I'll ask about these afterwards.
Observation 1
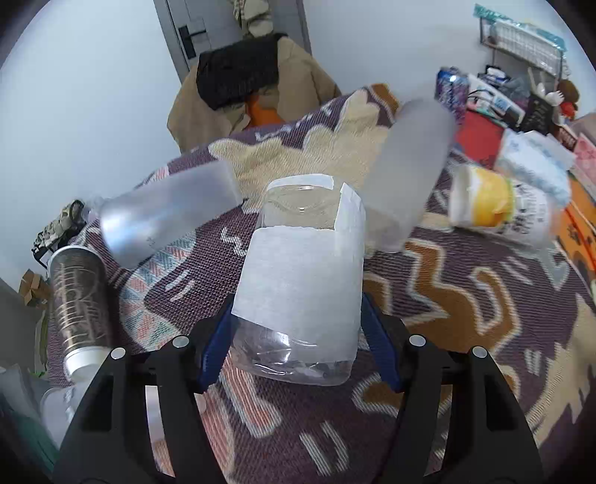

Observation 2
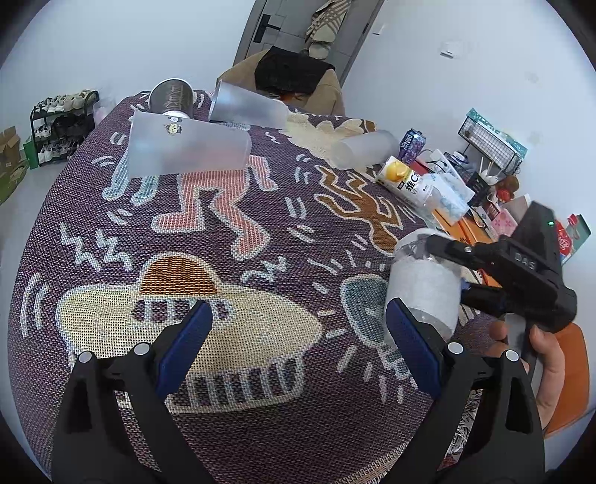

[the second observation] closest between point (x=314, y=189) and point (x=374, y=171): Point (x=314, y=189)
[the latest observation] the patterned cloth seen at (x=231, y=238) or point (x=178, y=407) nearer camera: Point (x=178, y=407)
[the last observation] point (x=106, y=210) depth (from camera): 18.2 cm
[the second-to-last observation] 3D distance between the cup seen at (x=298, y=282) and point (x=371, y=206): 9.3 cm
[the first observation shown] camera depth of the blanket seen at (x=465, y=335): 13.2 cm
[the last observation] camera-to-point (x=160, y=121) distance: 19.3 cm
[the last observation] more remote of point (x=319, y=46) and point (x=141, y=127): Point (x=319, y=46)
